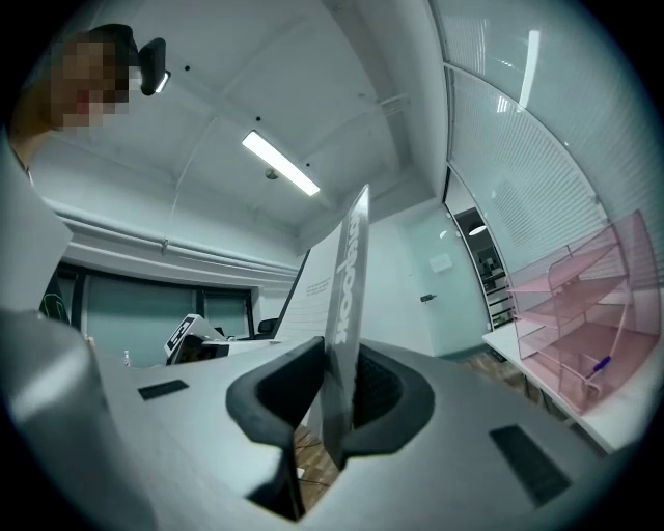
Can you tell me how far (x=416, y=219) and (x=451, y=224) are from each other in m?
0.555

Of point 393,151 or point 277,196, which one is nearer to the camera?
point 393,151

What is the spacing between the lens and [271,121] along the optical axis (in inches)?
58.43

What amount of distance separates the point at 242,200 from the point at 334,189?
5.722 feet

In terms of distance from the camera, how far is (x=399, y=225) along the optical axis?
2438 mm

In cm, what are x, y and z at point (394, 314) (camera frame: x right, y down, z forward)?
(94.5, 80.0, 221.5)

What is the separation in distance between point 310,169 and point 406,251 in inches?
79.94

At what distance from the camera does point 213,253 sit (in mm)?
1725

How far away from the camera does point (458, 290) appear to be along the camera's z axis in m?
1.813

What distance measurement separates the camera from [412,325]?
204.7 centimetres

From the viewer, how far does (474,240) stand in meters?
2.459

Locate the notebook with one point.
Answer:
(348, 290)

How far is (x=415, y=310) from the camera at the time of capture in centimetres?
206.6

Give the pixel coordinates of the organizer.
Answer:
(581, 322)

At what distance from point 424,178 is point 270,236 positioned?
10.062 feet

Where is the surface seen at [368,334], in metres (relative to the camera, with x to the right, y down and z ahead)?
(0.589, 1.170, 2.362)

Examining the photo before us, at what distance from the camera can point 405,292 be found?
219.8cm

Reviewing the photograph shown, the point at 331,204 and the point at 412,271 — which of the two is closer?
the point at 412,271

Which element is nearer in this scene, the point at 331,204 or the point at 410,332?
the point at 410,332
